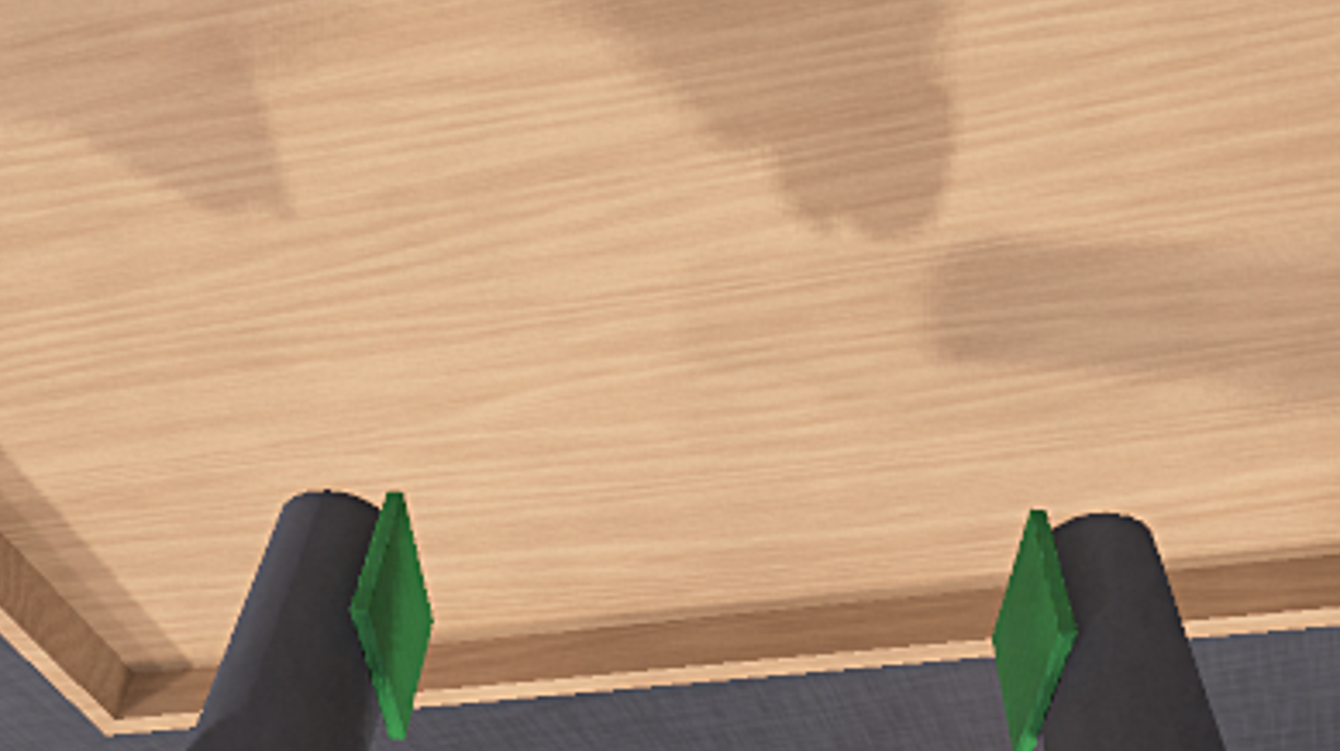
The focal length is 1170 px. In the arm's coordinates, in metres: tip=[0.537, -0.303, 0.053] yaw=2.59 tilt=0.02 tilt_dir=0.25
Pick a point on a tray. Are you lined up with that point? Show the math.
Tray: pixel (670, 191)
Going straight down, the gripper lands at: (726, 287)
Gap right in the image: about -0.008 m
Gap up in the image: about 0.016 m
Image right, in the arm's axes = (cos(yaw), sin(yaw)) = (cos(2.59), sin(2.59)) = (-0.852, 0.524)
Image up, in the arm's axes = (-sin(yaw), cos(yaw)) = (-0.524, -0.852)
Move = gap right * image right + gap up * image up = -0.008 * (-0.852, 0.524) + 0.016 * (-0.524, -0.852) = (-0.002, -0.018) m
Goal = tip + move = (0.537, -0.303) + (-0.002, -0.018) = (0.535, -0.321) m
Distance to move = sqrt((-0.002)^2 + (-0.018)^2) = 0.018 m
Lined up (within 0.02 m)? 0.018 < 0.02, so yes
